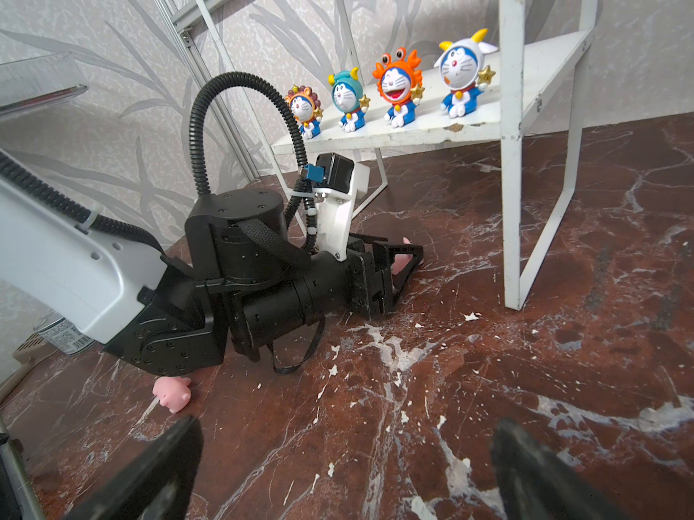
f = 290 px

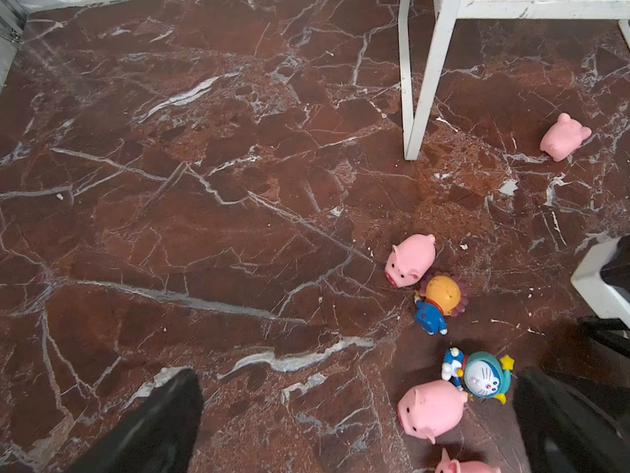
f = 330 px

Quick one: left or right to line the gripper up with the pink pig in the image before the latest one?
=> Left.
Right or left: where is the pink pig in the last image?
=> Right.
